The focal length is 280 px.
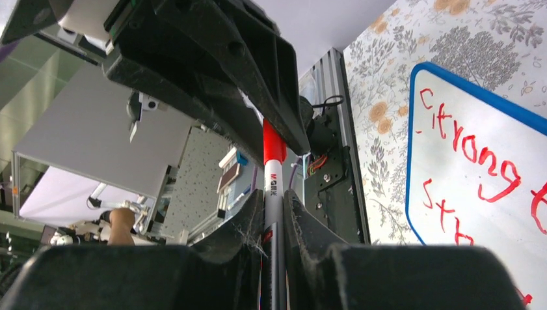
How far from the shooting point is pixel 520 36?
349 mm

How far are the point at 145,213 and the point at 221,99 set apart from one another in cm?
229.4

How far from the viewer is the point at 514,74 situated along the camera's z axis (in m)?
0.335

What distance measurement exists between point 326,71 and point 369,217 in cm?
42.5

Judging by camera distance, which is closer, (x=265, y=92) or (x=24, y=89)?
(x=265, y=92)

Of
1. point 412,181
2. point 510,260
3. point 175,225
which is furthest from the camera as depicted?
point 175,225

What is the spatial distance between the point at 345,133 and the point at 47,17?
496 millimetres

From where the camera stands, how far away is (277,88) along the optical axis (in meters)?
0.177

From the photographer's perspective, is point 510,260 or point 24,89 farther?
point 24,89

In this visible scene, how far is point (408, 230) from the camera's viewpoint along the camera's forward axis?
36.7 centimetres

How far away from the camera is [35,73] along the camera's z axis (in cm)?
279.0

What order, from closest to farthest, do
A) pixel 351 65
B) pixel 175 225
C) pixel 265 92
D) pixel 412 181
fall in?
pixel 265 92
pixel 412 181
pixel 351 65
pixel 175 225

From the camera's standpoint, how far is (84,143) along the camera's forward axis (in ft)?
7.082

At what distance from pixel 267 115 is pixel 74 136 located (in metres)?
2.498

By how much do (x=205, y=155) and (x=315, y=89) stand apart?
6.658ft

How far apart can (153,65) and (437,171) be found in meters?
0.237

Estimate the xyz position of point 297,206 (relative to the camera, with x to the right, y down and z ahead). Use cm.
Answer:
(1.0, 2.1, 11.1)

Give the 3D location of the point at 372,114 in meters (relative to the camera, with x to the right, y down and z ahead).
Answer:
(0.182, -0.074, 0.516)

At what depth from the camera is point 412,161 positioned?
0.935 ft

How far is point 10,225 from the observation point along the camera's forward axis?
9.335 ft

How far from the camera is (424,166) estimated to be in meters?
0.265

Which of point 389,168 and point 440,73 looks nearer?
point 440,73

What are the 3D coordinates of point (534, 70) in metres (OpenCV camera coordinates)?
(0.301, -0.098, 0.319)
